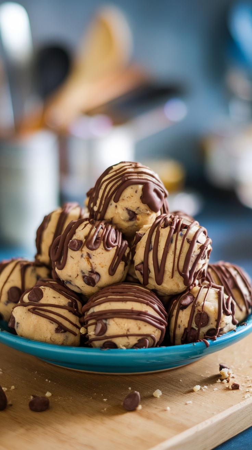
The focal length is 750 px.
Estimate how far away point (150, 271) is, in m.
0.375
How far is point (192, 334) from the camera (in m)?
0.377
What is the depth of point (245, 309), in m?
0.408
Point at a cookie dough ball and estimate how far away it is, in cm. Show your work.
Pixel: (125, 318)
Endpoints: (83, 317), (166, 318)
Apparent span = √((166 - 83)² + (318 - 317)²) = 83 px
Physical span ≈ 4.0 cm
Distance = focal length × physical span / apparent span = 750 × 4.0 / 83 = 36.1 cm
